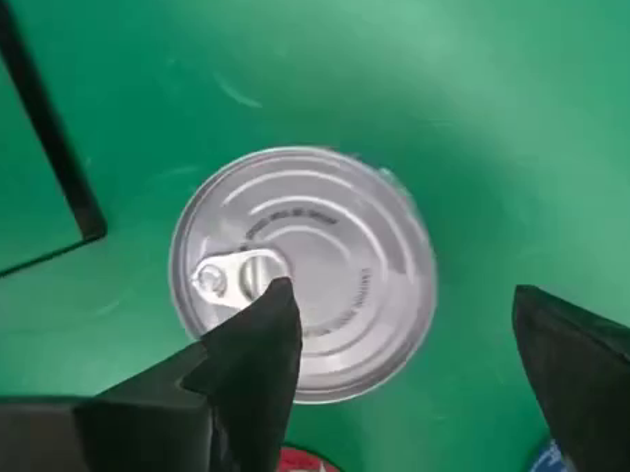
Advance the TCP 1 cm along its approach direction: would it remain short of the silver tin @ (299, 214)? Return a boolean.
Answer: true
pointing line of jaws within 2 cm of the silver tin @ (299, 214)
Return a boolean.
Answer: false
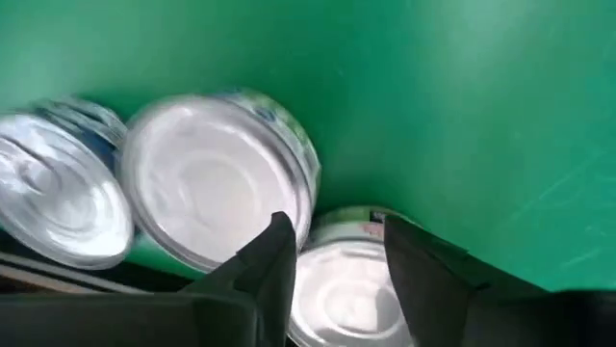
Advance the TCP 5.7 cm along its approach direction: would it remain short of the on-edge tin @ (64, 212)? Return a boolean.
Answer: false
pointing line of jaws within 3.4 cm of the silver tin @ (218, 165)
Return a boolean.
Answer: false
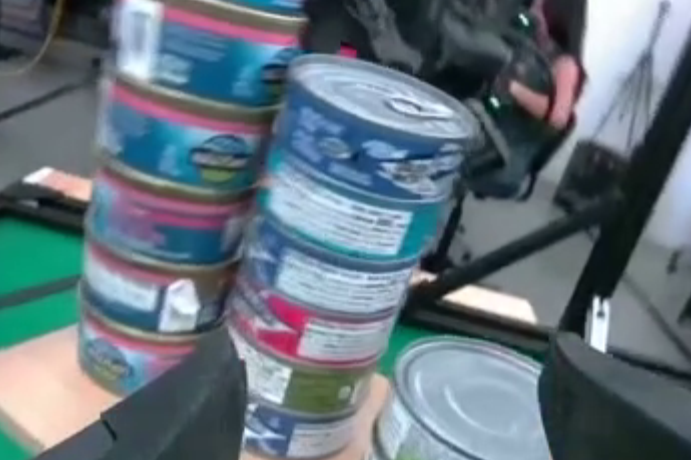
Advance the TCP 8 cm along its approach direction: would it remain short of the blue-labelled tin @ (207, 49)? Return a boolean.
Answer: true
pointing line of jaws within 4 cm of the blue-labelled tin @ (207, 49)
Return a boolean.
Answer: false
